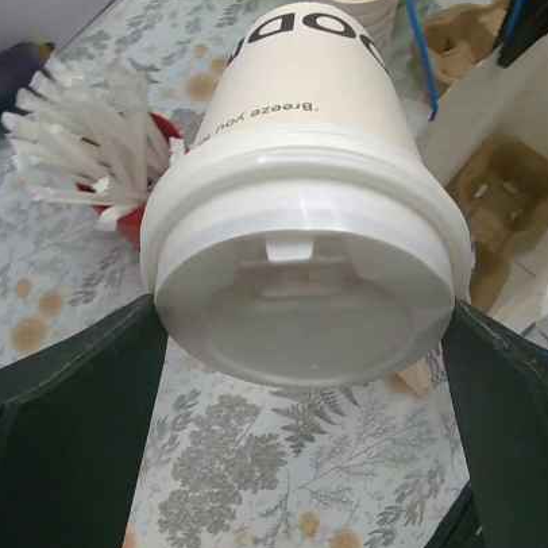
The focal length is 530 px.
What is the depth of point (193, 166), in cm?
11.9
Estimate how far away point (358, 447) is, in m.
0.538
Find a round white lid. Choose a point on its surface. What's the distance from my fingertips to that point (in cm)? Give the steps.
Where the fingertips would meet: pixel (304, 310), depth ≈ 14.9 cm
Round white lid: pixel (300, 282), depth ≈ 12.4 cm
Forward = object depth − fingertip depth = 12.4 − 14.9 = -2.5 cm
Right of the fingertips ≈ -0.1 cm
Down from the fingertips ≈ -0.9 cm
Straight-line distance = √(forward² + right² + down²) = √((-2.5)² + (-0.1)² + (-0.9)²) = 2.7 cm
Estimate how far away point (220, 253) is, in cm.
11.6
